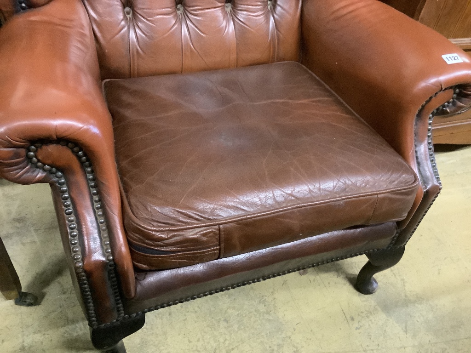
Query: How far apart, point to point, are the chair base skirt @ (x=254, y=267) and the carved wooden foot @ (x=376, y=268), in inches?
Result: Roughly 13 inches
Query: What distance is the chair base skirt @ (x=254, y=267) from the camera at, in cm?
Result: Roughly 97 centimeters
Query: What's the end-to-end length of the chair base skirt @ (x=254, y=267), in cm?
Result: Roughly 50 centimeters
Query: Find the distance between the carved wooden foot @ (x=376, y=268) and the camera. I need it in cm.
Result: Roughly 115 centimeters
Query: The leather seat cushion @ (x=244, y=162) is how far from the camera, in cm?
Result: Roughly 92 centimeters
